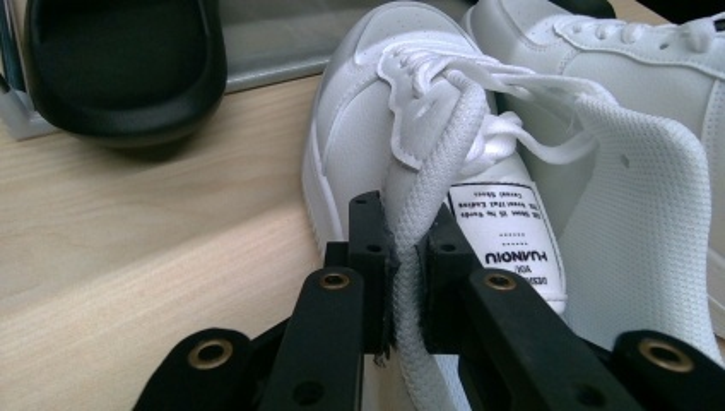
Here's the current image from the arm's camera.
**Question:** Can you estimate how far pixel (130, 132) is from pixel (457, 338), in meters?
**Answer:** about 0.164 meters

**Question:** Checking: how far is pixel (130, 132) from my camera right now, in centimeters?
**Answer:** about 16.6 centimeters

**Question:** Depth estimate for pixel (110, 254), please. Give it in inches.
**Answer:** about 6.5 inches

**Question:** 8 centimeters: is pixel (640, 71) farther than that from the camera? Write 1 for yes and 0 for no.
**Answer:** 1

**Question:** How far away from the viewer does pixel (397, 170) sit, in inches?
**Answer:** about 4.5 inches

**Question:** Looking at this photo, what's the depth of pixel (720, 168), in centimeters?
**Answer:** about 16.2 centimeters

